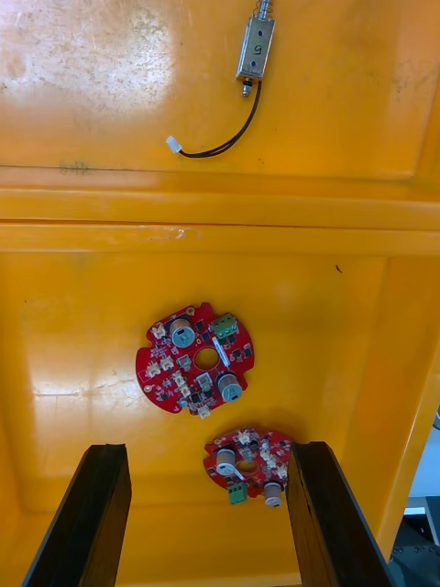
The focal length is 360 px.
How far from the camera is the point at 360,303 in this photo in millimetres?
281

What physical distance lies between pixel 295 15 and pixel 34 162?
0.18 meters

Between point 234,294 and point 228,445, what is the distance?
13.9 cm

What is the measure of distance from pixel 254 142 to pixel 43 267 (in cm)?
16.5

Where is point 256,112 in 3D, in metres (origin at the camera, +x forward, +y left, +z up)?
(0.224, -0.028, 0.107)

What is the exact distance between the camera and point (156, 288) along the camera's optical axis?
0.855 feet

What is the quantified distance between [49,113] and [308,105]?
15.9 cm

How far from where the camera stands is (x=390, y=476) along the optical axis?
27.0cm

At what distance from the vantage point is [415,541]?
574mm

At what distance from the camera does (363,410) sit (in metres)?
0.31

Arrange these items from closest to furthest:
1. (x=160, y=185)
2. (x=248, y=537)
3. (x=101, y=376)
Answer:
(x=160, y=185)
(x=101, y=376)
(x=248, y=537)

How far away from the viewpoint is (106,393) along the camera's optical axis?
11.48 inches

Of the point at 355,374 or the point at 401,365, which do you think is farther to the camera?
the point at 355,374

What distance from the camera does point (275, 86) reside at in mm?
219

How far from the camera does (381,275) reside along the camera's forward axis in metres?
0.27

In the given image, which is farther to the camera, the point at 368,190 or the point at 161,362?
the point at 161,362

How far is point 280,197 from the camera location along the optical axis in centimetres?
18.1

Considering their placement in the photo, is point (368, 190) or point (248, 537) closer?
point (368, 190)

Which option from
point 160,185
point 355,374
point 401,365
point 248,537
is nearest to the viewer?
point 160,185

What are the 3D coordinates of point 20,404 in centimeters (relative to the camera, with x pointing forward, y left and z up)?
(29.0, 15.5, -9.8)

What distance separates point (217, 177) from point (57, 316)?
0.499ft

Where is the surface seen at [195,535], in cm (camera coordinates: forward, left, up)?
(32.9, 1.4, -23.1)

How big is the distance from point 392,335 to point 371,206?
124 mm
